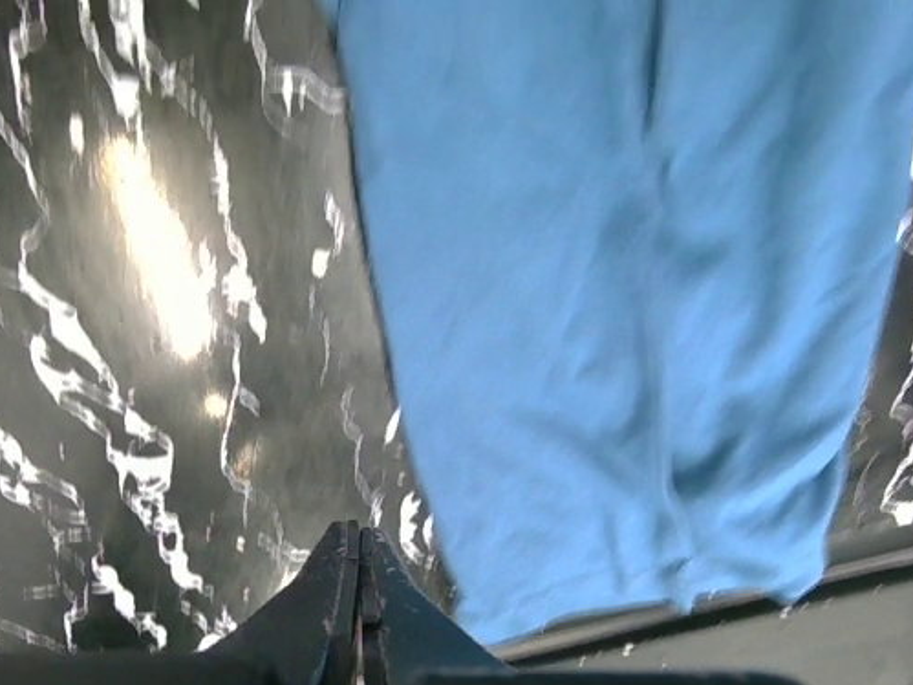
The gripper must shift which way to line up with the blue cloth at [635, 202], left or right? Tell me briefly.
For the blue cloth at [635, 202], it's right.
Robot, how far forward along the approach axis is the blue cloth at [635, 202] from your fingertips? Tell me briefly.
Around 152 mm forward.
